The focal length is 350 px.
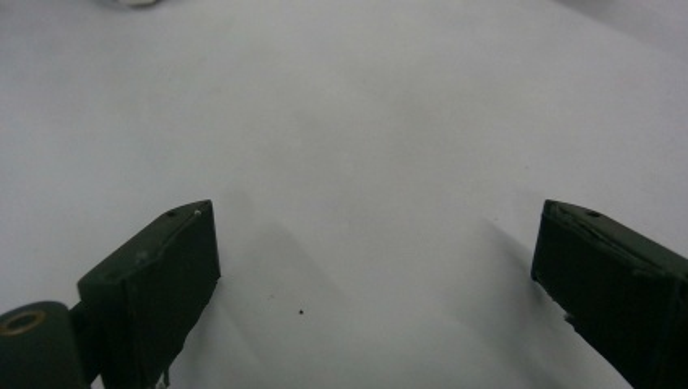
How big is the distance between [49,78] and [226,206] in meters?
0.098

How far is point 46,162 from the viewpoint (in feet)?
0.397

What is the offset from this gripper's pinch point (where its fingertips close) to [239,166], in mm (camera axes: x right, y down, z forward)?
(-44, -16, 7)

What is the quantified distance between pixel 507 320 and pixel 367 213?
4.9cm

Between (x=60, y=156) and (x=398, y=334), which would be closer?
(x=398, y=334)

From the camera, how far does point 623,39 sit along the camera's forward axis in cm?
14.3

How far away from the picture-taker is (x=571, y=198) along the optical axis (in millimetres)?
112

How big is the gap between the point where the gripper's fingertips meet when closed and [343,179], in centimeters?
1.5

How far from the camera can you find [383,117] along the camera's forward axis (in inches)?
5.00

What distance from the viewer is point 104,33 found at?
0.150 metres

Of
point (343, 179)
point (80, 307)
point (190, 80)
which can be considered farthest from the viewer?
point (190, 80)

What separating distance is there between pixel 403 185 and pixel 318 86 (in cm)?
5.2

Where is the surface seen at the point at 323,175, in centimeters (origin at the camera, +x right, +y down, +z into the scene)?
(-0.6, -0.6, 11.7)

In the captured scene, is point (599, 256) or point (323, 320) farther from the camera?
point (323, 320)

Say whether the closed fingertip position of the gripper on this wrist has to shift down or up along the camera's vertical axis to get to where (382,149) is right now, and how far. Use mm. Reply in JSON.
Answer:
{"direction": "up", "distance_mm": 22}

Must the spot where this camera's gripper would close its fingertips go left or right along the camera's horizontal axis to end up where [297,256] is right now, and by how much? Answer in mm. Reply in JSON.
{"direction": "left", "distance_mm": 22}

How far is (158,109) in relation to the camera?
131 millimetres

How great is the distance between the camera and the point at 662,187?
0.113 metres

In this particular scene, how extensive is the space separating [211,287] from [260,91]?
0.075m

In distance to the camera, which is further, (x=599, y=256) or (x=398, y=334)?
(x=398, y=334)

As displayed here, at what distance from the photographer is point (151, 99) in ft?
0.436

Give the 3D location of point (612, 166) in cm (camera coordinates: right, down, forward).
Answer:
(9.0, -0.9, 11.7)

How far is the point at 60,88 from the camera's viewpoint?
137mm

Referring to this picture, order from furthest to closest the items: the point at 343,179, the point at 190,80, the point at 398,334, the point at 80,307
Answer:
the point at 190,80, the point at 343,179, the point at 398,334, the point at 80,307

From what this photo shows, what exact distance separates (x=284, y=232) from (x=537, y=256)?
0.227ft

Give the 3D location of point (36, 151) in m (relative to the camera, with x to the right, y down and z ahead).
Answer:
(-0.108, -0.015, 0.123)

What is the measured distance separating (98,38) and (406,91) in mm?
132
